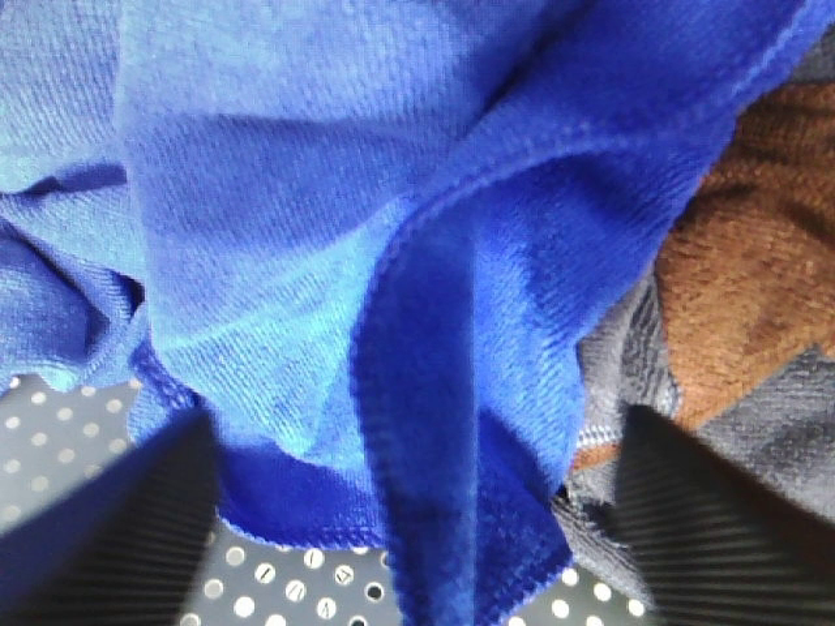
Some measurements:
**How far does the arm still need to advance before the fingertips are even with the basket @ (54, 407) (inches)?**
3.1 inches

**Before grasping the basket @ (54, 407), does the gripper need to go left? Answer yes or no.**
yes

